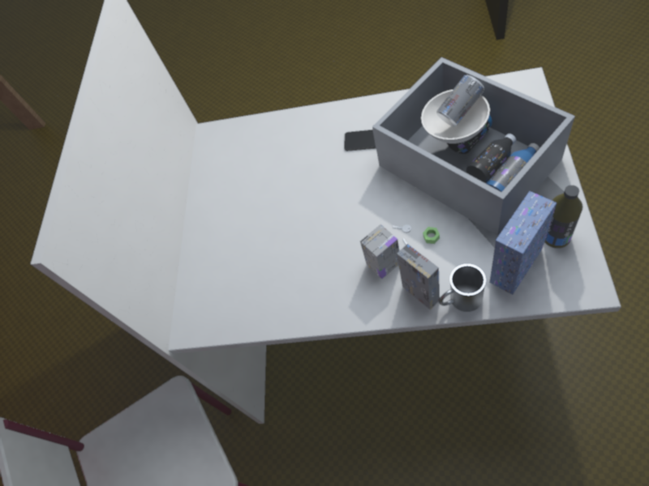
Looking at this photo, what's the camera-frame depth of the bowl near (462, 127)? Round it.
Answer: About 5 ft.
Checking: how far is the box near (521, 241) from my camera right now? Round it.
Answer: Roughly 4 ft.
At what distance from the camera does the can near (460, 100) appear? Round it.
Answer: The camera is 5 ft from the can near (460, 100).
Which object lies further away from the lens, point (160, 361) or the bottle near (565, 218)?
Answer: It would be point (160, 361).
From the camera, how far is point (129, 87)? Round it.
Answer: 5 ft or so.
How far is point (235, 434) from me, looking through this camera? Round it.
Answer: About 7 ft.
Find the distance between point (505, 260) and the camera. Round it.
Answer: I'd say 4 ft.
